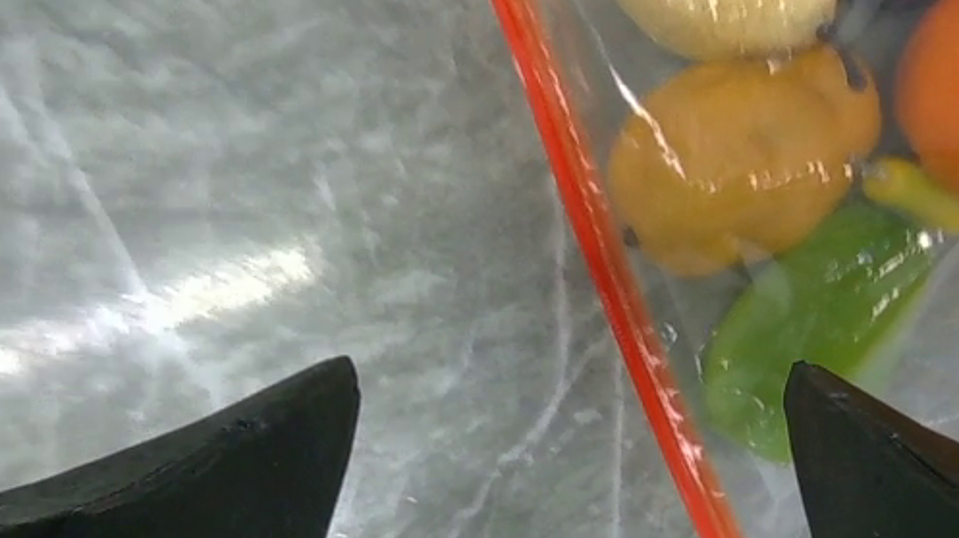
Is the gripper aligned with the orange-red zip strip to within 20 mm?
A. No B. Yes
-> B
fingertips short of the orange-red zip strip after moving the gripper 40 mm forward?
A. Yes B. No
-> A
